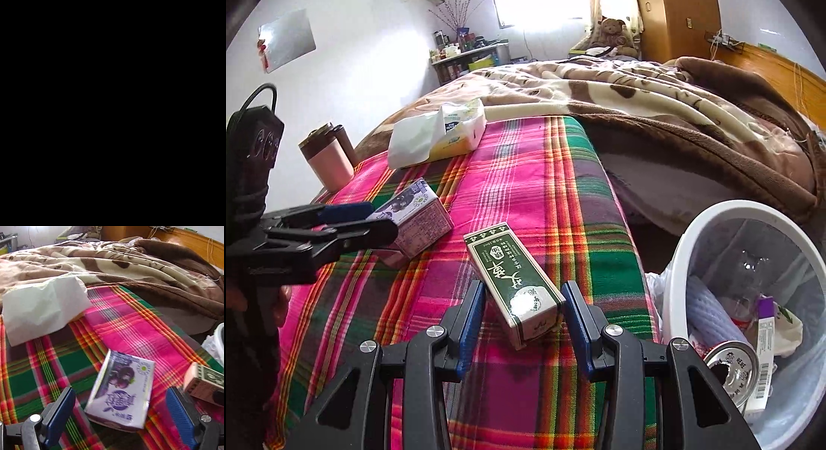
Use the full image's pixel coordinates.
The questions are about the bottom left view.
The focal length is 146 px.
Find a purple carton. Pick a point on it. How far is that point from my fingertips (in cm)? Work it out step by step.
Where the fingertips would meet: pixel (119, 388), depth ≈ 13.1 cm
Purple carton: pixel (122, 388), depth ≈ 12.5 cm
Ahead = object depth - fingertip depth = 12.5 - 13.1 = -0.6 cm
Right of the fingertips ≈ 0.2 cm
Down from the fingertips ≈ -0.2 cm
Total distance = sqrt(ahead^2 + right^2 + down^2) = sqrt((-0.6)^2 + 0.2^2 + (-0.2)^2) = 0.7 cm
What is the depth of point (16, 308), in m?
0.158
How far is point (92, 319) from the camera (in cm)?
23.7
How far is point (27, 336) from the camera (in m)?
0.167
